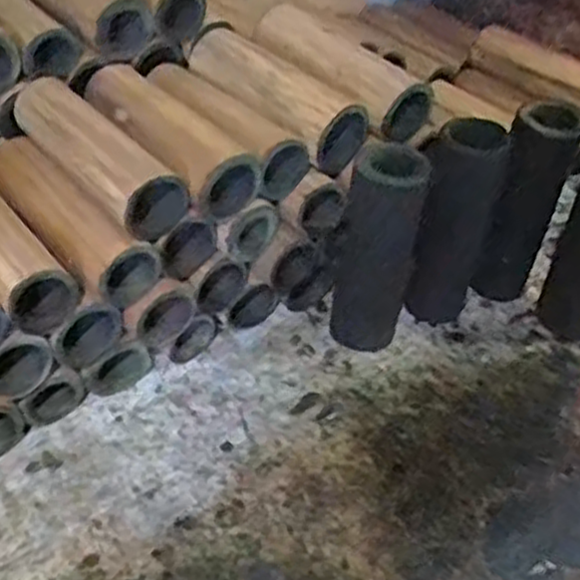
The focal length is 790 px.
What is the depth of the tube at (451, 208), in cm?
66.1
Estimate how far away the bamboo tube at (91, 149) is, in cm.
61.1
